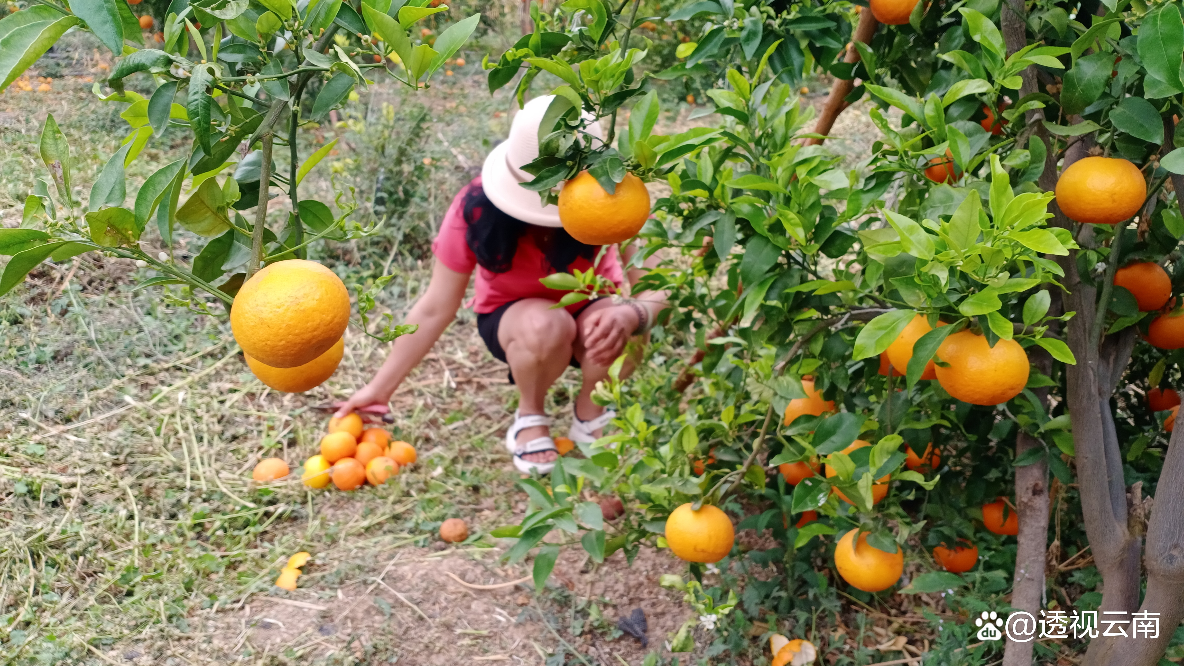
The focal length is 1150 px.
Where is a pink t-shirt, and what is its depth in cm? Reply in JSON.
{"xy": [517, 270], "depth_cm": 257.2}
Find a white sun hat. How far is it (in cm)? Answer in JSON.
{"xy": [513, 161], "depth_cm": 230.8}
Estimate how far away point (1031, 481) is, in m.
1.678
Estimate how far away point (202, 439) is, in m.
2.518
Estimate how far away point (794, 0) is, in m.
1.769
